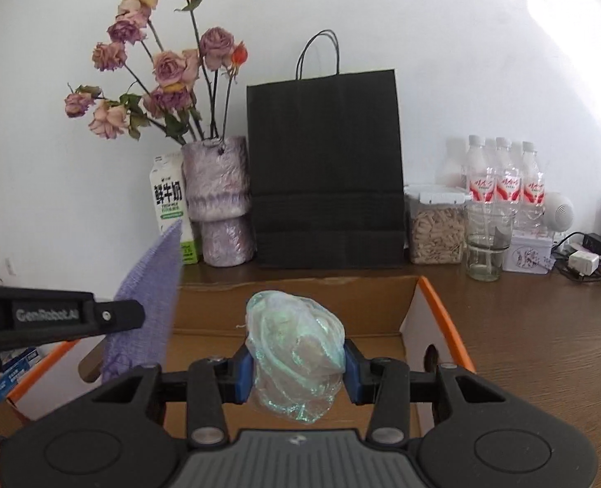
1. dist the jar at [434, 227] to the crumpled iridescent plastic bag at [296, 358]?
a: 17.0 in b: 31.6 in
a
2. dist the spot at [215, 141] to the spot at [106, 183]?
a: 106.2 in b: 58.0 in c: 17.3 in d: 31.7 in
c
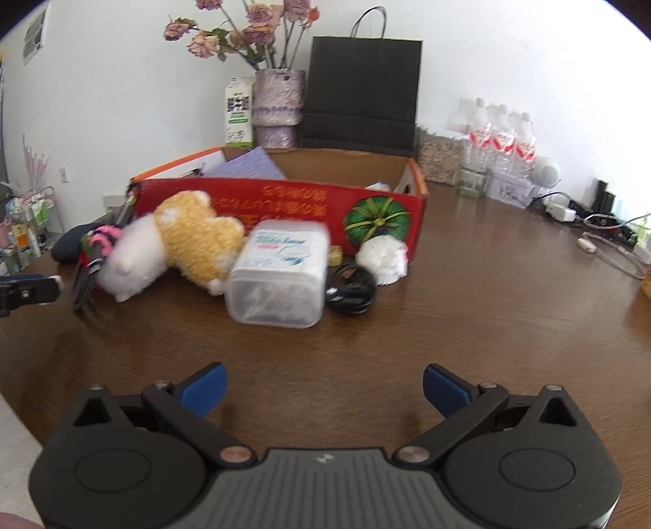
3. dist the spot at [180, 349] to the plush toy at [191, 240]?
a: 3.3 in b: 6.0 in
a
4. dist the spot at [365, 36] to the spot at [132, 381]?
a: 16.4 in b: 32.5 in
b
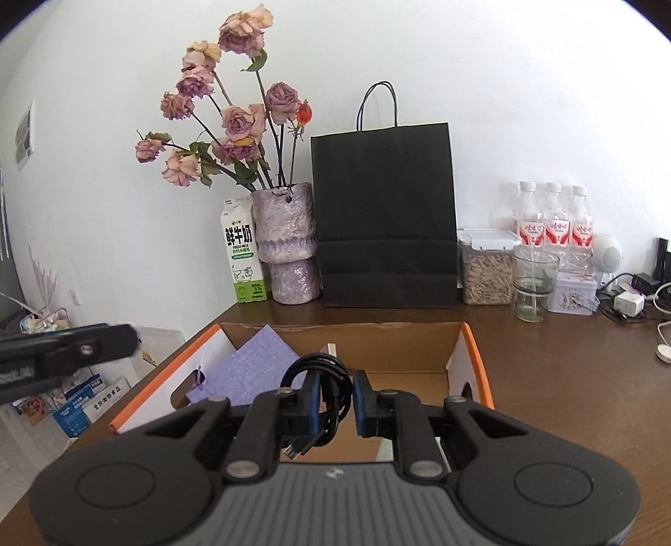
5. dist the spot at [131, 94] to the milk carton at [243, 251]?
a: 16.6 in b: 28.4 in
b
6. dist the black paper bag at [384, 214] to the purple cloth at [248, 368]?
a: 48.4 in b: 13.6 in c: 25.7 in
b
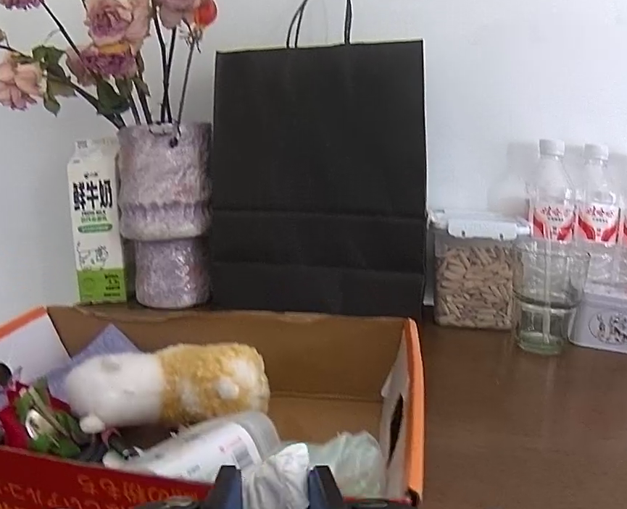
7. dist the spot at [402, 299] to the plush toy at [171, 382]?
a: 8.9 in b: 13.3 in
b
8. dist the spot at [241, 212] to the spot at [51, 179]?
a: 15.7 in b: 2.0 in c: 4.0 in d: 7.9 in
a
